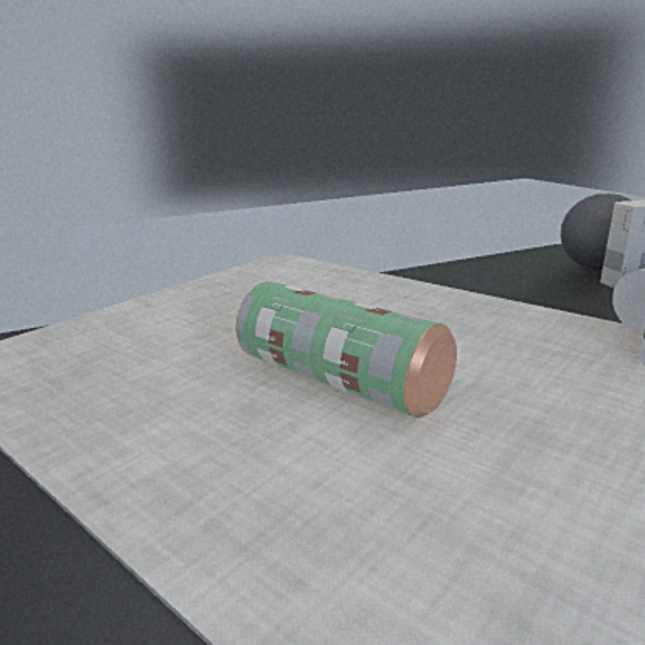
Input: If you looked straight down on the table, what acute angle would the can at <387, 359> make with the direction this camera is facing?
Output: 52°
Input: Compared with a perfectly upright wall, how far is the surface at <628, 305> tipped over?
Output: 0°
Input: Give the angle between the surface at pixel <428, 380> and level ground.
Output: 90°
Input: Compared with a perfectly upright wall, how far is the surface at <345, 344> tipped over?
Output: 30°
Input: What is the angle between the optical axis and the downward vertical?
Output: 68°
